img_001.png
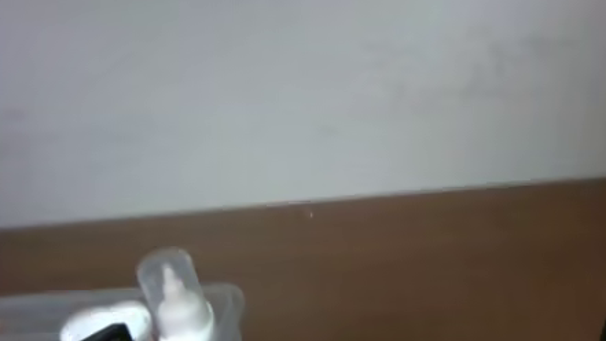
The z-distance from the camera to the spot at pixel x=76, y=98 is 66.8 cm.
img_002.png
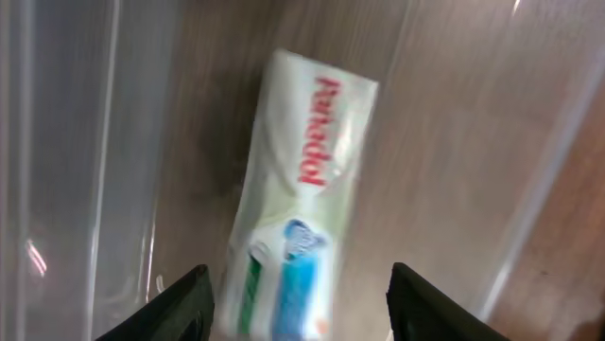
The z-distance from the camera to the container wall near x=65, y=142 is 15.3 cm.
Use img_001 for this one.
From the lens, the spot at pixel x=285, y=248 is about 54.9 cm away.
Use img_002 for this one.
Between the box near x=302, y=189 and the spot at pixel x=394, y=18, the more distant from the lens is the spot at pixel x=394, y=18.
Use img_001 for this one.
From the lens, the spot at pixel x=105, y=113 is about 67.0 cm away.
